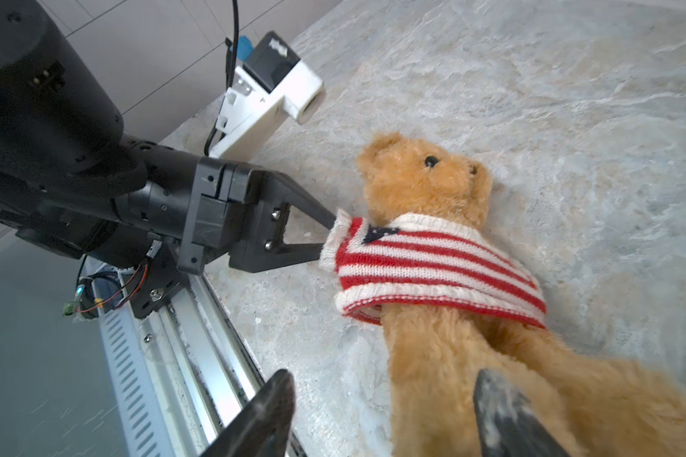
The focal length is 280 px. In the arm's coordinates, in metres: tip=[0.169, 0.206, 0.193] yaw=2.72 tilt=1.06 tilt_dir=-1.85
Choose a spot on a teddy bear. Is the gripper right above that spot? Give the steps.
Teddy bear: pixel (453, 300)
Spot straight below the gripper: (401, 397)
Offset right in the image ≈ 0.032 m
Offset up in the image ≈ 0.046 m
Image right, in the arm's axes = (cos(yaw), sin(yaw)) = (cos(2.72), sin(2.72)) = (-0.912, 0.409)
Image up, in the arm's axes = (-sin(yaw), cos(yaw)) = (-0.409, -0.912)
Move = offset right × image right + offset up × image up = 0.032 × (-0.912, 0.409) + 0.046 × (-0.409, -0.912) = (-0.048, -0.029) m
New position = tip + move = (0.169, 0.206) + (-0.048, -0.029) = (0.121, 0.177) m
Distance to move = √((-0.048)² + (-0.029)²) = 0.056 m
Lined up (within 0.02 m)? 0.056 ≥ 0.02, so no
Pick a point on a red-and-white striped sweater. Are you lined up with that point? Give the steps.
Red-and-white striped sweater: pixel (425, 260)
Spot straight below the gripper: (401, 397)
Offset right in the image ≈ 0.018 m
Offset up in the image ≈ 0.075 m
Image right, in the arm's axes = (cos(yaw), sin(yaw)) = (cos(2.72), sin(2.72)) = (-0.912, 0.409)
Image up, in the arm's axes = (-sin(yaw), cos(yaw)) = (-0.409, -0.912)
Move = offset right × image right + offset up × image up = 0.018 × (-0.912, 0.409) + 0.075 × (-0.409, -0.912) = (-0.047, -0.061) m
New position = tip + move = (0.169, 0.206) + (-0.047, -0.061) = (0.122, 0.145) m
Distance to move = √((-0.047)² + (-0.061)²) = 0.077 m
Lined up (within 0.02 m)? 0.077 ≥ 0.02, so no
